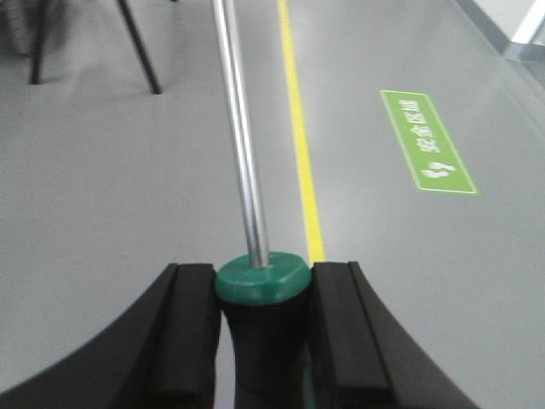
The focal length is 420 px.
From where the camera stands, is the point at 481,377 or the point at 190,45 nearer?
the point at 481,377

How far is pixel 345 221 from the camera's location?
1575 mm

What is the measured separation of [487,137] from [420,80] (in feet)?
1.67

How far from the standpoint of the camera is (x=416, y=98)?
7.286 ft

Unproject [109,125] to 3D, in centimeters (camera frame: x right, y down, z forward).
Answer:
(-63.3, -24.4, 174.8)

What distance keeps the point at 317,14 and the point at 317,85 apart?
0.84 metres

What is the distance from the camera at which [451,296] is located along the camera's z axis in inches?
55.62

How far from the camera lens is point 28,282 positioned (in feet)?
4.15

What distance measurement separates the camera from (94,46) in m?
2.12

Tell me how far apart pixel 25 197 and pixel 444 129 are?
1829 millimetres

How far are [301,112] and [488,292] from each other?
1.08 m

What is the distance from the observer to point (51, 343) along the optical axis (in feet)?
3.83

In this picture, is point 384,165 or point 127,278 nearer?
point 127,278

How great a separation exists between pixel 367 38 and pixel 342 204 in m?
1.44

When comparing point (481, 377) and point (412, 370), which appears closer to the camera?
point (412, 370)

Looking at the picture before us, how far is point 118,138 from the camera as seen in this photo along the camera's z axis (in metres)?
1.71

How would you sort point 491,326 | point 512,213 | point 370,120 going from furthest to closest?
point 370,120, point 512,213, point 491,326

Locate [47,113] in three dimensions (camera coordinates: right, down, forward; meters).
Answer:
(-0.886, -0.292, 1.745)

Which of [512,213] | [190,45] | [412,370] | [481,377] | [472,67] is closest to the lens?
[412,370]

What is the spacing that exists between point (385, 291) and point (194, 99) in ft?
3.87

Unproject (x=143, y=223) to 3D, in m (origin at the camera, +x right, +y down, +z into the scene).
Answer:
(-0.409, 0.134, 1.449)

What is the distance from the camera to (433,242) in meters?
1.56

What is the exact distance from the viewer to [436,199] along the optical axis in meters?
1.71
